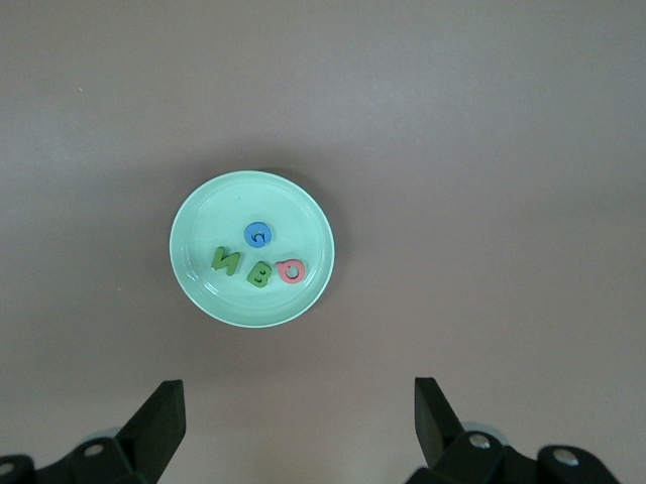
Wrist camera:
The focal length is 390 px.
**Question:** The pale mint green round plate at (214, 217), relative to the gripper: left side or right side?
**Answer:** left

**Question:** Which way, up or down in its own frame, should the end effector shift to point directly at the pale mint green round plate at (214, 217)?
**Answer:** up

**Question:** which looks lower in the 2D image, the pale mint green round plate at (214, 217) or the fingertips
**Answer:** the fingertips

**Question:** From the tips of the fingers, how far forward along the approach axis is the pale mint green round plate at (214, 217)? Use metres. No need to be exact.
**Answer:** 0.33

